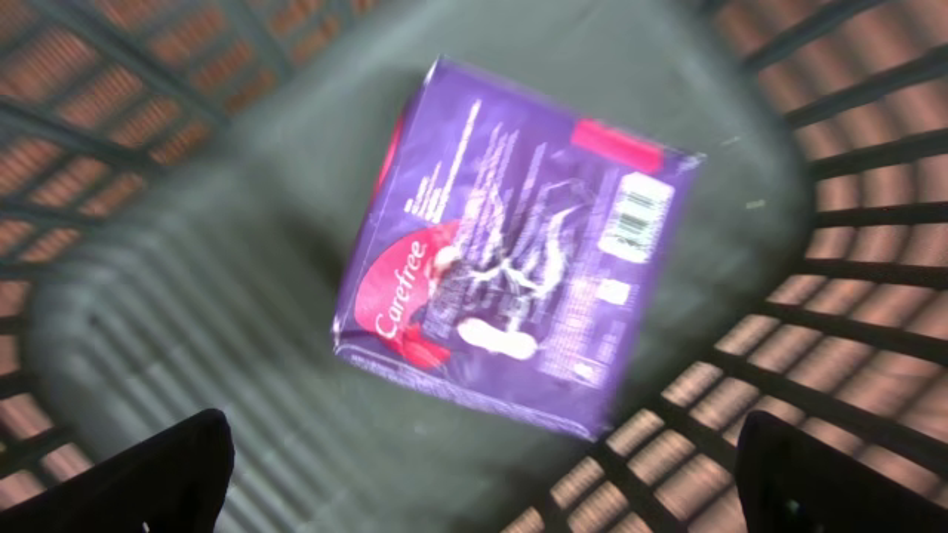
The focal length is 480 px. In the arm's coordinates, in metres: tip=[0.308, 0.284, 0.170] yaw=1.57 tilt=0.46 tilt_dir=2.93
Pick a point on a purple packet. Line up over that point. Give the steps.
Purple packet: at (498, 283)
Where the gripper would land: (449, 352)
Error right in the picture ≈ 0.019 m
Error up in the picture ≈ 0.027 m
Picture right, in the arm's axes = (cos(yaw), sin(yaw)) = (cos(1.57), sin(1.57)) = (0.001, 1.000)
Picture up, in the arm's axes = (-sin(yaw), cos(yaw)) = (-1.000, 0.001)
Move = error right × picture right + error up × picture up = 0.019 × (0.001, 1.000) + 0.027 × (-1.000, 0.001) = (-0.027, 0.019) m
Target = tip + move = (0.308, 0.284) + (-0.027, 0.019) = (0.281, 0.303) m
Length of the move = √((-0.027)² + 0.019²) = 0.033 m
Lined up before the move (within 0.02 m)? 0.033 ≥ 0.02, so no
